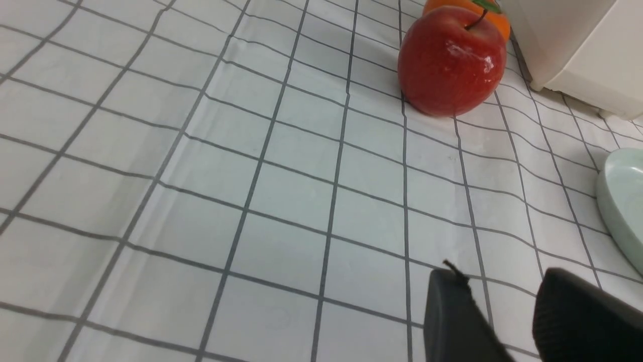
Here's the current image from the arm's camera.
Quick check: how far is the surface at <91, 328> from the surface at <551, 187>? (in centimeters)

around 33.4cm

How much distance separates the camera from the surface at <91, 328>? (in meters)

around 0.170m

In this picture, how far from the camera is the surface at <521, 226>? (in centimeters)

around 31.5cm

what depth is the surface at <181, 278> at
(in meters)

around 0.195m

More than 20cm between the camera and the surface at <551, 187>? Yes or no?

yes

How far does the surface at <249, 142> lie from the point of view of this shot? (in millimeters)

around 267mm

